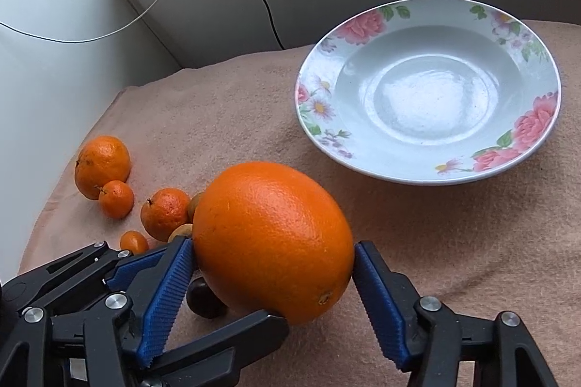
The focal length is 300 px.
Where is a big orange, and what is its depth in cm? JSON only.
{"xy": [268, 229], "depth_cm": 9.7}
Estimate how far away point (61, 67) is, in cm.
38.2
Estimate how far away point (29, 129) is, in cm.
34.4
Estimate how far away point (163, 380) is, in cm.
6.4
